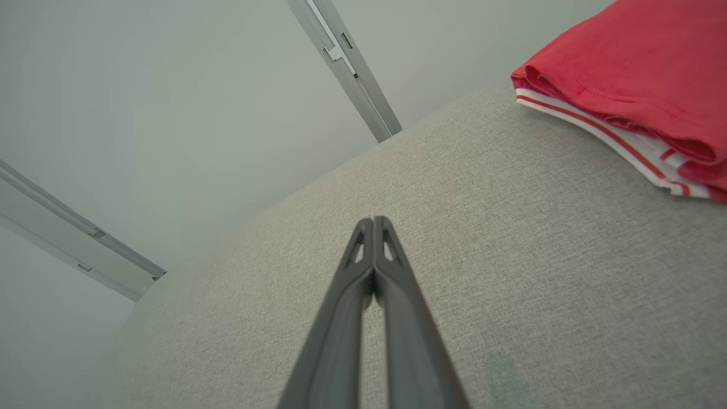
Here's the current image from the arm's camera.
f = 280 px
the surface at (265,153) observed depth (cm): 77
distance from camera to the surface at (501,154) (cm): 25
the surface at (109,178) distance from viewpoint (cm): 81
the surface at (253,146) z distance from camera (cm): 76
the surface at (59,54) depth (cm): 60
